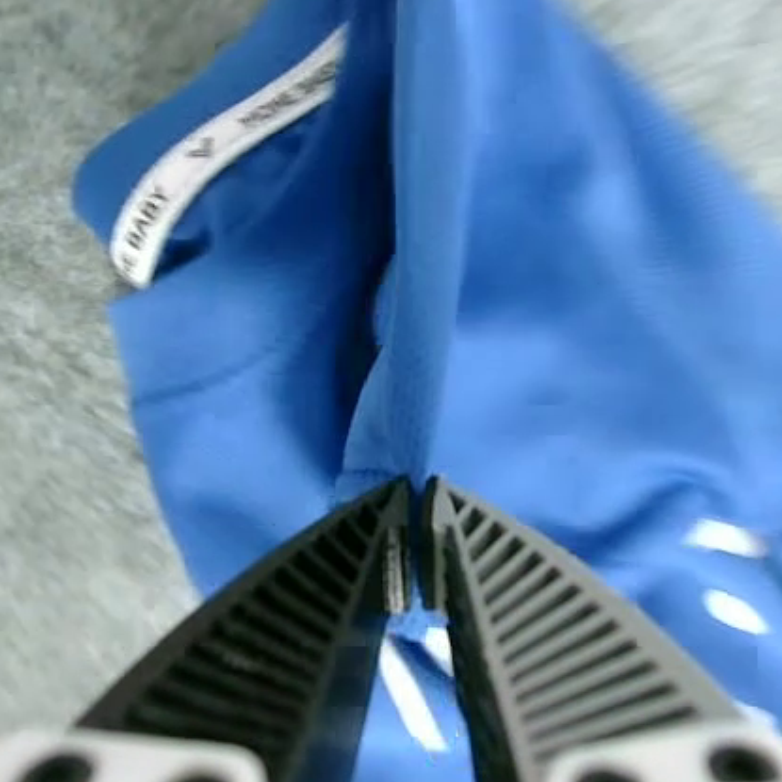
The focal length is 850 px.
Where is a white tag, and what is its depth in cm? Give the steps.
Pixel: (168, 187)
Endpoints: (113, 263), (344, 27)
Apparent span = sqrt((344 - 113)**2 + (263 - 27)**2) = 330 px
True span ~ 7.0 cm
Depth = focal length * true span / apparent span = 850 * 7.0 / 330 = 18.0 cm
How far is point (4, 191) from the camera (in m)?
0.183
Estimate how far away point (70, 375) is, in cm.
18.8
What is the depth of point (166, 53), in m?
0.184
